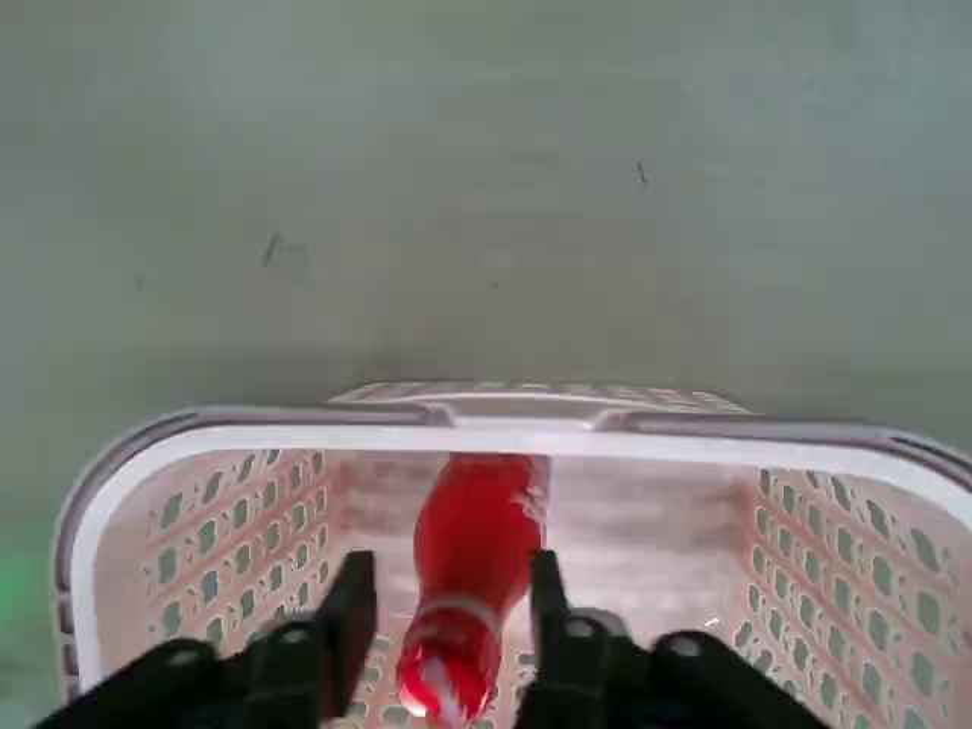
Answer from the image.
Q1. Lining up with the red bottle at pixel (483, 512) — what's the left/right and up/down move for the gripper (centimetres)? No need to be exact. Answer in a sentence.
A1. Move 1 cm to the right and 1 cm up to align with the red bottle at pixel (483, 512).

